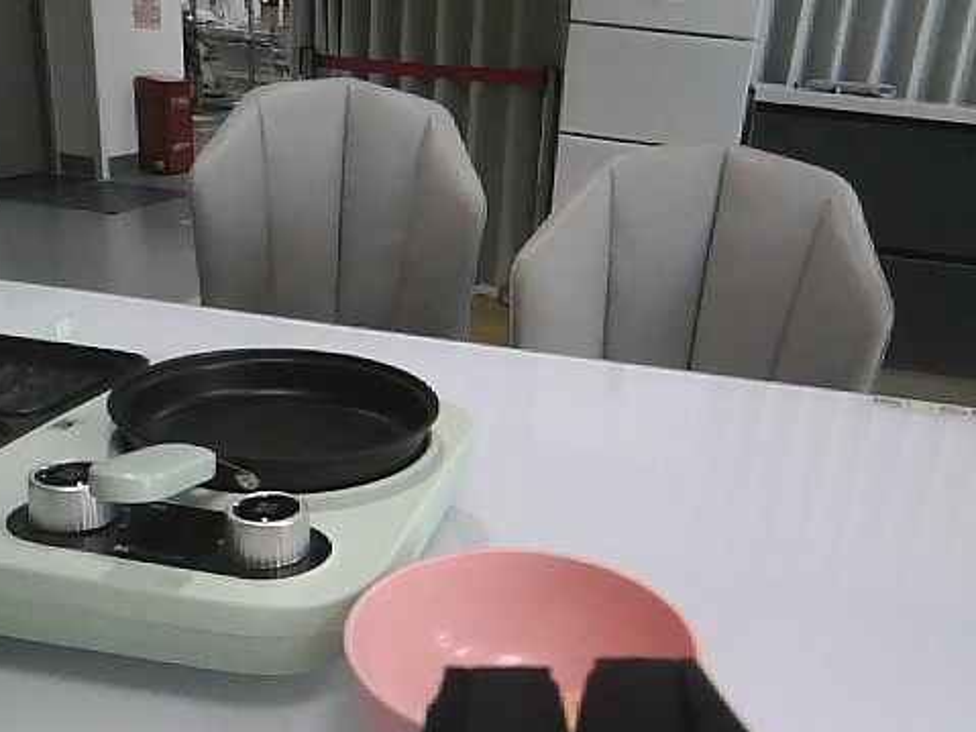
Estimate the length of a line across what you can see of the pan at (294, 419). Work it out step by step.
Real size ~ 15.4 cm
Opposite edges: (113, 421), (432, 421)
Apparent size = 432 - 113 = 319 px
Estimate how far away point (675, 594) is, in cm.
53.3
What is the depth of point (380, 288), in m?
1.786
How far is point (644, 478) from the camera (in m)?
0.673
